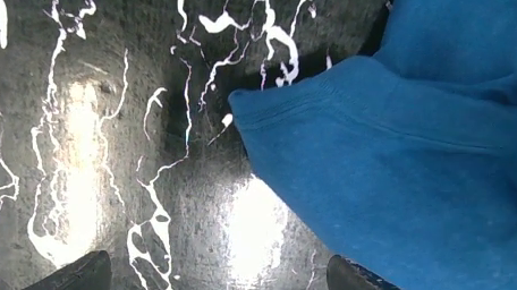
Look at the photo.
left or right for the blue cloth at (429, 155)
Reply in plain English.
For alignment with the blue cloth, the direction of travel is right.
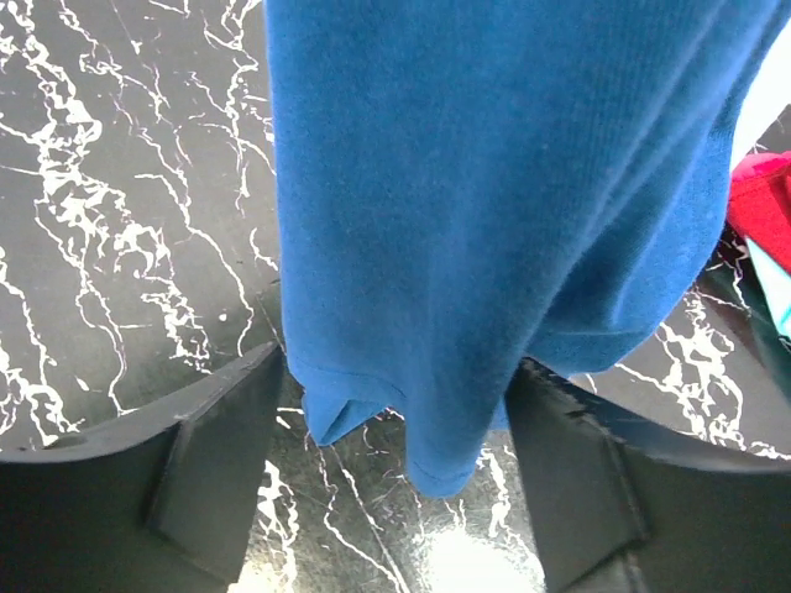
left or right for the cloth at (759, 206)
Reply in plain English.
For alignment with the cloth at (759, 206), the direction of travel is right.
